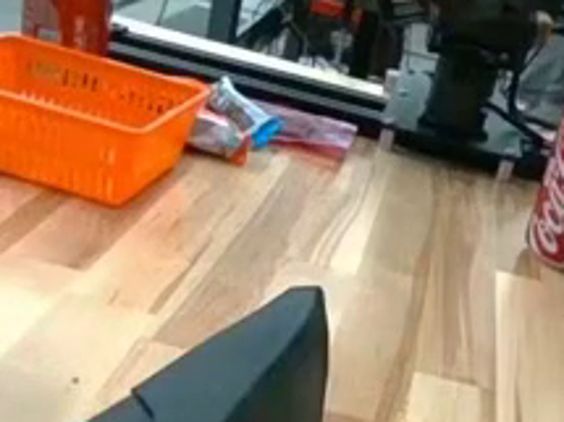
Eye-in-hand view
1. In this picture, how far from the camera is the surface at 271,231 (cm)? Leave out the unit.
55
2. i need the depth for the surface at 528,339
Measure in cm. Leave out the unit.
48
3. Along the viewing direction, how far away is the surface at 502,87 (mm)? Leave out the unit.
757
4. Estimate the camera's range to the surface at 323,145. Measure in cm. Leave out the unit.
70
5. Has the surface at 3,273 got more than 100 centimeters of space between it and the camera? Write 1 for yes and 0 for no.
0
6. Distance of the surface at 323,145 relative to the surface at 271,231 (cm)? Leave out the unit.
17
